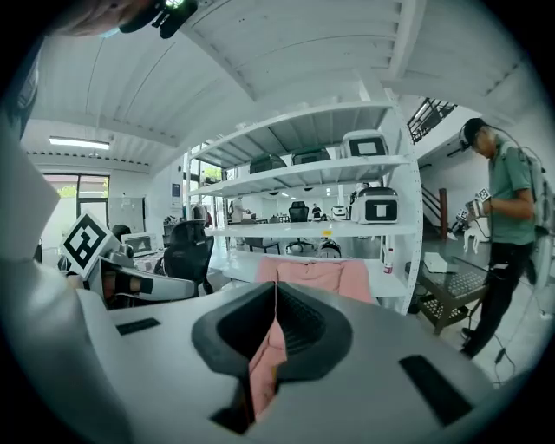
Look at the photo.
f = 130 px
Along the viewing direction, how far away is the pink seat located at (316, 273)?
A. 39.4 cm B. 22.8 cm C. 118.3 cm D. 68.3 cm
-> D.
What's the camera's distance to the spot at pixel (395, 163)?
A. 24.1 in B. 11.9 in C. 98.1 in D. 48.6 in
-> A.
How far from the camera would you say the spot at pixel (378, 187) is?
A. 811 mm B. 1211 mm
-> A.
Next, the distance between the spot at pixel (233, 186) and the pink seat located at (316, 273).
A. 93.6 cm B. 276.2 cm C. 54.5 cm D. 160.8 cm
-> A.
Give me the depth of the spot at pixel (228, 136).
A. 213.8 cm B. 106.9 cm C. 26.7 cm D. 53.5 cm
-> B.
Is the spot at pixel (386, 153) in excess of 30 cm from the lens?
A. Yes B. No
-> A.
